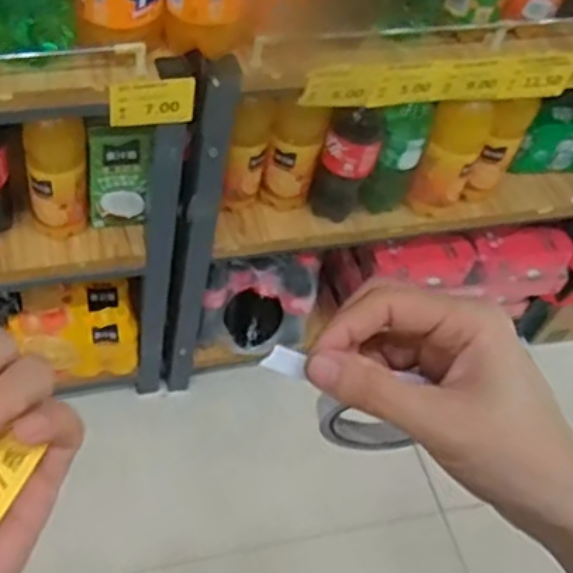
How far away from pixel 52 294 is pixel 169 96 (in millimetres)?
525

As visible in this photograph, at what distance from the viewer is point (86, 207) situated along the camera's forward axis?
1.181 m

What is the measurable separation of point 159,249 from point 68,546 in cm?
66.7

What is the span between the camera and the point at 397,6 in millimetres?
1009

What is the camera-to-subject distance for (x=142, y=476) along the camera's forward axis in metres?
1.580

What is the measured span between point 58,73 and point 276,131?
38.8 centimetres

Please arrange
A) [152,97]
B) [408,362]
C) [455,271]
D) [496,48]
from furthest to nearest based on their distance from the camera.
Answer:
[455,271] > [496,48] > [152,97] > [408,362]

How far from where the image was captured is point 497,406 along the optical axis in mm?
298

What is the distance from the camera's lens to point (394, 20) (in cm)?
102.0

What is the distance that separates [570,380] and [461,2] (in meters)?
1.251

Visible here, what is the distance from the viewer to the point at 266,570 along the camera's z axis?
1.487m

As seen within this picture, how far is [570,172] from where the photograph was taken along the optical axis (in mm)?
1510

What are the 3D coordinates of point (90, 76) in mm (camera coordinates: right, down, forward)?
(-238, -256, 918)

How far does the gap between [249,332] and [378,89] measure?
63.8 centimetres

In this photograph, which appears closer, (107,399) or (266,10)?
(266,10)

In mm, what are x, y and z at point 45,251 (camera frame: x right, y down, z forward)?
(-371, -53, 1175)

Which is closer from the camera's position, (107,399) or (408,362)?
(408,362)

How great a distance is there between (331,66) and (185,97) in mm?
194

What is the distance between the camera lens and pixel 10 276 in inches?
45.47

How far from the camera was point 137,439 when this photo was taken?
158.8 cm

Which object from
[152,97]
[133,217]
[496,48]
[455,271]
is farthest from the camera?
[455,271]

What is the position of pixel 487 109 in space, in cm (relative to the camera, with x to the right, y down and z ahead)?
(31.4, -28.0, 125.9)
